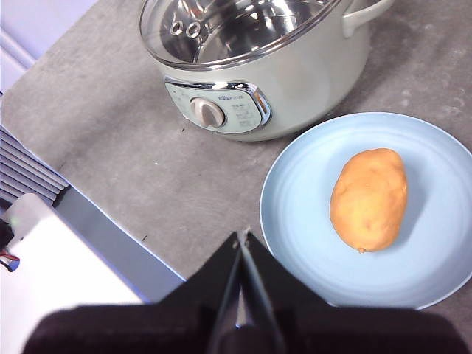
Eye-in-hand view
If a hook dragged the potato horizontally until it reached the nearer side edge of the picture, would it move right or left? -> Right
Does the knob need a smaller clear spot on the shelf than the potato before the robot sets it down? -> Yes
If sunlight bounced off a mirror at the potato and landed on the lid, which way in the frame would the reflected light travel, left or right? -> Left
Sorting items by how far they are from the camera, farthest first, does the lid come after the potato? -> No
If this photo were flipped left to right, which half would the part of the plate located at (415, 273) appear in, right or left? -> Left
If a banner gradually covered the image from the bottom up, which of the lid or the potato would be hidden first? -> The potato
